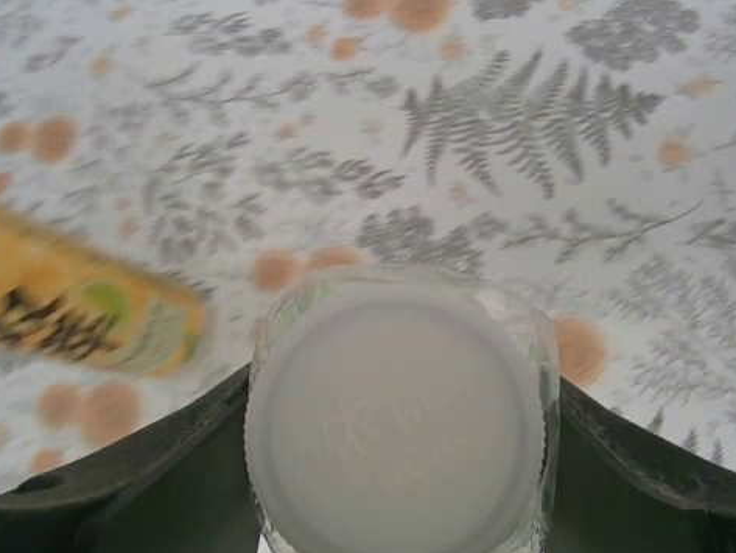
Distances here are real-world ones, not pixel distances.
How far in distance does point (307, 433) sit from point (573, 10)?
363mm

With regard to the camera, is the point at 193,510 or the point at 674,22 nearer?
the point at 193,510

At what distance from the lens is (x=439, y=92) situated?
0.397 m

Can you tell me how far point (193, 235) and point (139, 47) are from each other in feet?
0.558

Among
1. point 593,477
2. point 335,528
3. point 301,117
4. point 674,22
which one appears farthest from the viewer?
point 301,117

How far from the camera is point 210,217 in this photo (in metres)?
0.424

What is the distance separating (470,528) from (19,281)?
227 mm

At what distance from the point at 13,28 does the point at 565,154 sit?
466mm

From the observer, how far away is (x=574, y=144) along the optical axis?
36.0cm

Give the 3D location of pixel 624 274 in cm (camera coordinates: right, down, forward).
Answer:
(14.3, -0.1, 33.2)

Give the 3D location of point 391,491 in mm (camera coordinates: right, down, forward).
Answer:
(4, 39, 110)

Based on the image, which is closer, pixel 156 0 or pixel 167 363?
pixel 167 363

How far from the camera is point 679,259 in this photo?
1.067 feet

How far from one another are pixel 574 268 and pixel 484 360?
25.1 centimetres

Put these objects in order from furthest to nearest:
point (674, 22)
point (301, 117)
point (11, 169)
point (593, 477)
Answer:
point (11, 169) > point (301, 117) > point (674, 22) > point (593, 477)

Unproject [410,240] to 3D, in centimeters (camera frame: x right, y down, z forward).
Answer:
(2.6, -2.2, 37.6)

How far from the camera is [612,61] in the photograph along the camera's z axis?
1.204 feet

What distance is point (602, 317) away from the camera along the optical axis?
329 mm

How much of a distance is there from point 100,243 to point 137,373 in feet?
0.417

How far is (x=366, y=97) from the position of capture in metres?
0.412

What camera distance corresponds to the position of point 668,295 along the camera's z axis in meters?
0.322

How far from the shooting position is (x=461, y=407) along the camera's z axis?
0.110 meters
